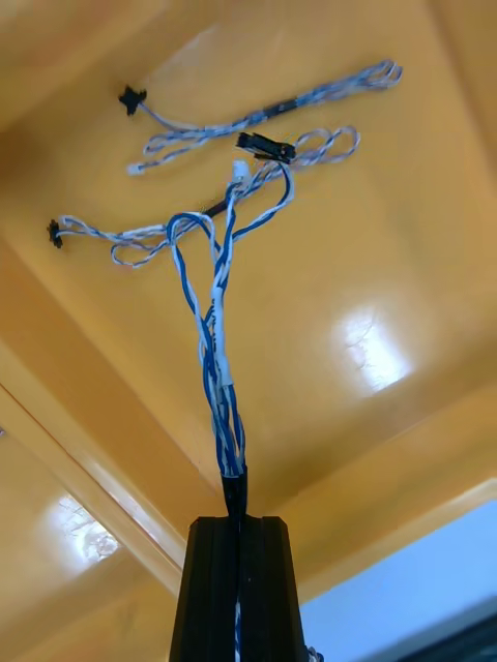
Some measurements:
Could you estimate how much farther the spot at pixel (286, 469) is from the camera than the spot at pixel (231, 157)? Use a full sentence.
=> The front-to-back separation from the spot at pixel (231, 157) back to the spot at pixel (286, 469) is 70 millimeters.
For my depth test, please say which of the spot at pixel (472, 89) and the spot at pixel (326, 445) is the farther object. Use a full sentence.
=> Depth comparison of the spot at pixel (472, 89) and the spot at pixel (326, 445): the farther is the spot at pixel (326, 445).
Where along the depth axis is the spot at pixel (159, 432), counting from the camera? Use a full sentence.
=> Measured from the camera, the spot at pixel (159, 432) is 278 millimeters away.
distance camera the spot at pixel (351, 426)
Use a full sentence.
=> The spot at pixel (351, 426) is at a depth of 293 millimeters.
